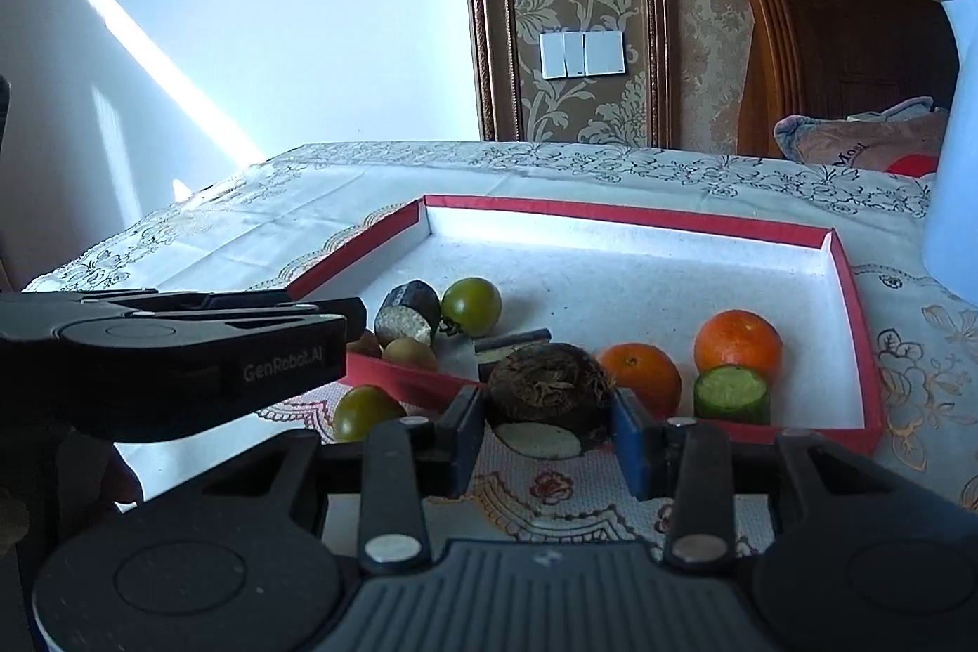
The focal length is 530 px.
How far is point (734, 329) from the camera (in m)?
0.230
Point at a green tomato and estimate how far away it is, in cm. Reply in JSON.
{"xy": [470, 303], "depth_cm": 28.3}
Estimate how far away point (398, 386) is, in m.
0.230
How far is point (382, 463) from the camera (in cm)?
7.7
